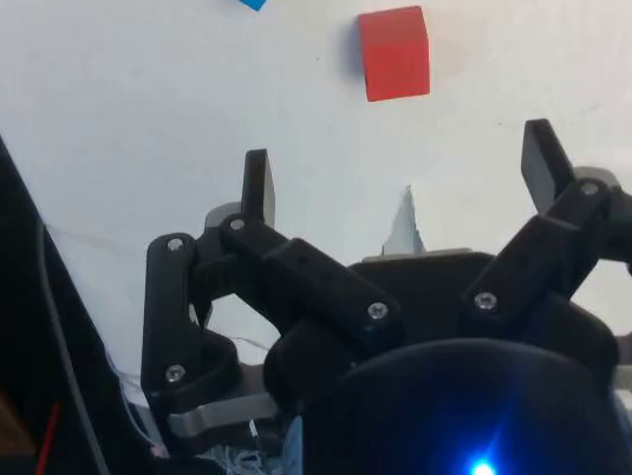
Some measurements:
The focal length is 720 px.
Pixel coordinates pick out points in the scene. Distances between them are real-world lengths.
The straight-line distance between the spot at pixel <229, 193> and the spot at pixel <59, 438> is 0.712 metres.
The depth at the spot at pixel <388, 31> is 0.543 metres.
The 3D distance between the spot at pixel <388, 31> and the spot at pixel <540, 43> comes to 0.134 metres.
